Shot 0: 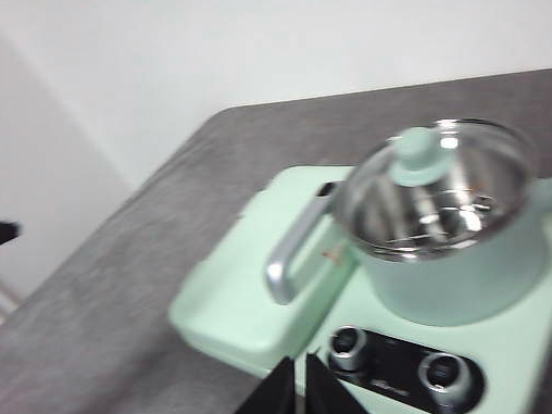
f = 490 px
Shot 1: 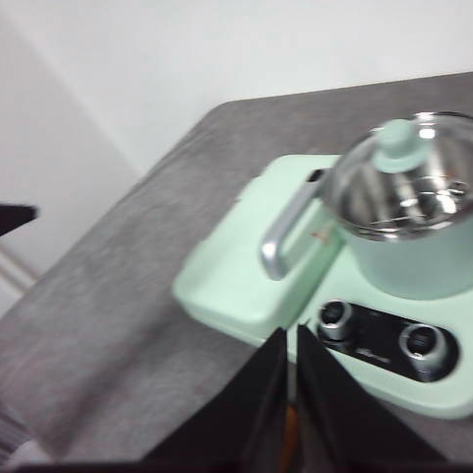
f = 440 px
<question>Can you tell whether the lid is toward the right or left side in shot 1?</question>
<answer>Right.</answer>
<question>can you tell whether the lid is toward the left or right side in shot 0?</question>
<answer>Right.</answer>
